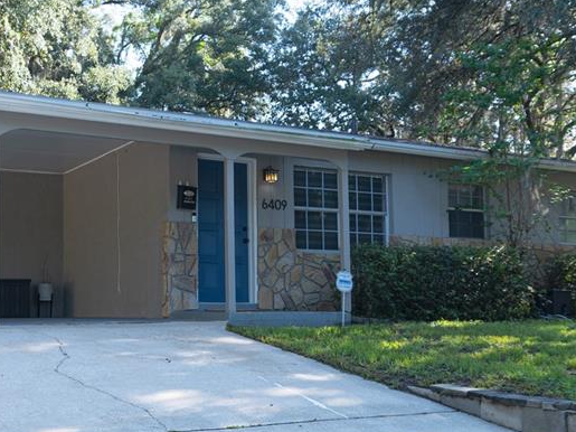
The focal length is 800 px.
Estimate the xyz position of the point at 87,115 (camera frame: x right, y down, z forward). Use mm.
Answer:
(-2449, -1229, 9683)

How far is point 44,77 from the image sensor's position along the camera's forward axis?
21473mm

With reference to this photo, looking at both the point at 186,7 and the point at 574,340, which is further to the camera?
the point at 186,7

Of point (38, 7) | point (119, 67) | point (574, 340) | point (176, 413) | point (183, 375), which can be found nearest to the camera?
point (176, 413)

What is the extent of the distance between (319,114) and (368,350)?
16.9m

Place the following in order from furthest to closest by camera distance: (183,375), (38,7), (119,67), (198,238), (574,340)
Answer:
(119,67)
(38,7)
(198,238)
(574,340)
(183,375)

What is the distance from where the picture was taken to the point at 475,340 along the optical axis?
9.31 metres

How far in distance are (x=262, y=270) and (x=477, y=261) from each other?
3.19m

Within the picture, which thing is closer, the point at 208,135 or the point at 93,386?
the point at 93,386

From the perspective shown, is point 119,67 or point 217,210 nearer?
point 217,210

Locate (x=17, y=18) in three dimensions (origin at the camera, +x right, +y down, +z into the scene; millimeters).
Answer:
(-5488, -4017, 15987)

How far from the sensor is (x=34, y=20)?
16.3 meters

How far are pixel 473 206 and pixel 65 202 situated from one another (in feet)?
23.9

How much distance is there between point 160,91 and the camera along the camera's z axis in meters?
23.5

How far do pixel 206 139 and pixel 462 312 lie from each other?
454cm

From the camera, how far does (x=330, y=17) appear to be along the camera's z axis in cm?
2232

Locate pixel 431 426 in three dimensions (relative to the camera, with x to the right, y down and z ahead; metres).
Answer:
(1.08, 1.62, 6.24)

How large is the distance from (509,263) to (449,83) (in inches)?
286

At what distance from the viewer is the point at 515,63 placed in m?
13.8

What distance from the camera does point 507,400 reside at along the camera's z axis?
652 centimetres

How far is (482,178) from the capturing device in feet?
44.6

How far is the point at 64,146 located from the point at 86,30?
10.9m

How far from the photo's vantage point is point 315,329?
9882mm
